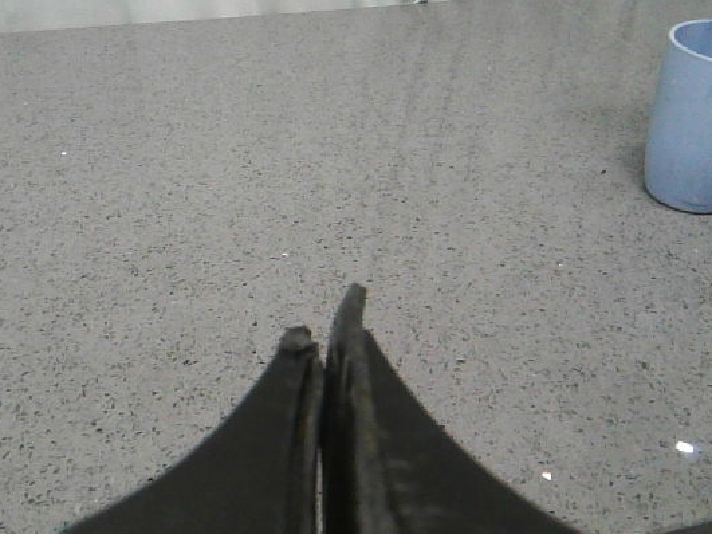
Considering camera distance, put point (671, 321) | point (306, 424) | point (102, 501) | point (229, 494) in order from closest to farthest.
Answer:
1. point (229, 494)
2. point (306, 424)
3. point (102, 501)
4. point (671, 321)

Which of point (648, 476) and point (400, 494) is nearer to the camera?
point (400, 494)

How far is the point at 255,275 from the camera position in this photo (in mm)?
385

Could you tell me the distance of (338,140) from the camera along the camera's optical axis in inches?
20.15

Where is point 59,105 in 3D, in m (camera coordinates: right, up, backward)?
(-0.255, 0.139, -0.555)

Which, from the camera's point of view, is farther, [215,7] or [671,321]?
[215,7]

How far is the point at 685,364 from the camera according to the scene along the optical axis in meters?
0.34

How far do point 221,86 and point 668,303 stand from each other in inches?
16.04

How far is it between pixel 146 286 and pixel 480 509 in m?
0.34

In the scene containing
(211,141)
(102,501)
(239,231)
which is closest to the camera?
(102,501)

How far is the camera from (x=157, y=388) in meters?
0.32

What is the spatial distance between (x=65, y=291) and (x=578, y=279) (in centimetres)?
29.4

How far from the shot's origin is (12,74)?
603 mm

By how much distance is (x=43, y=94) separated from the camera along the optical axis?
57.1 cm

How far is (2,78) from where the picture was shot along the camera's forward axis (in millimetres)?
595

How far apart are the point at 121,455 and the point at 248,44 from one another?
48.6 centimetres

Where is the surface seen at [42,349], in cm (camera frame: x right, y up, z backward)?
(-16.1, -4.2, -33.8)

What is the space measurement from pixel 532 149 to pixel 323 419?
1.415ft

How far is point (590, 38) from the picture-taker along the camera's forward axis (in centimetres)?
68.4

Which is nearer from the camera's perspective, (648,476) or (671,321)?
(648,476)

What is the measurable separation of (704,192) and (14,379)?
0.41m

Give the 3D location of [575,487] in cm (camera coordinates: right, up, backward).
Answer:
(9.1, -9.1, -28.4)

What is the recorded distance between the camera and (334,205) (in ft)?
1.45
